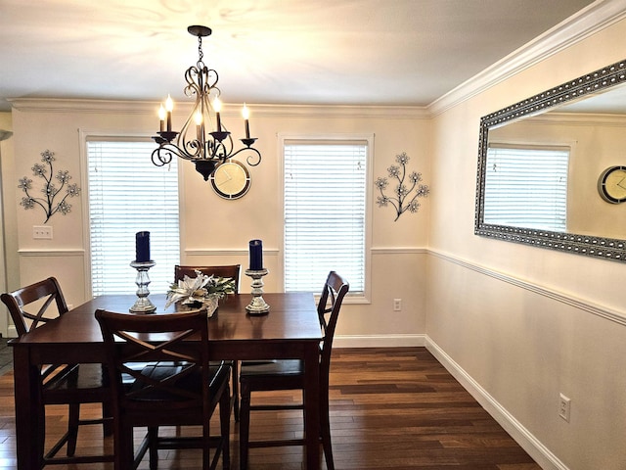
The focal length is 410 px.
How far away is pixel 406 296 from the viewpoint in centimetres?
409

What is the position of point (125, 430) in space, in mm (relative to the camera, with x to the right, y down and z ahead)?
(-842, 877, 1846)

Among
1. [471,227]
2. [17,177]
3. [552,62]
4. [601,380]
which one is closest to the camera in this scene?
[601,380]

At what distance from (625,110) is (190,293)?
2172mm

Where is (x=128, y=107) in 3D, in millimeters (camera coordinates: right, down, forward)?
(-1663, -1151, 3703)

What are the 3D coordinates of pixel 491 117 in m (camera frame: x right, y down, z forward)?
(1.21, -0.80, 2.79)

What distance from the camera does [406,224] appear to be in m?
4.02

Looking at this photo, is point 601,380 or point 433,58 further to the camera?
point 433,58

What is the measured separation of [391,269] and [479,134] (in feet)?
5.18

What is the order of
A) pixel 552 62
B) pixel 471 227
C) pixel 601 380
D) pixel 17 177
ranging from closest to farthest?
pixel 601 380
pixel 552 62
pixel 471 227
pixel 17 177

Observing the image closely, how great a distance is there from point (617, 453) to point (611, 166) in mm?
1246

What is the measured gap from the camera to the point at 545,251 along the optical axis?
7.39 feet

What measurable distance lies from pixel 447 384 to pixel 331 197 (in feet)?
6.32

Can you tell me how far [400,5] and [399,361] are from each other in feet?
9.48

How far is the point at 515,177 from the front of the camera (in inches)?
98.4

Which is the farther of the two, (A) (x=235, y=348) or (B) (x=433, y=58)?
(B) (x=433, y=58)

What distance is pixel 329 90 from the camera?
3311 mm

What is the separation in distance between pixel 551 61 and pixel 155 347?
2.46m

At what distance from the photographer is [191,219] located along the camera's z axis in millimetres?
3865

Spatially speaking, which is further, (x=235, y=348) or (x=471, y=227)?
(x=471, y=227)

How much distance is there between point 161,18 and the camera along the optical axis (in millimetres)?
1990

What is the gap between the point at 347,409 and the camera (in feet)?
9.38

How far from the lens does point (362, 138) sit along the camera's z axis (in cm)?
390
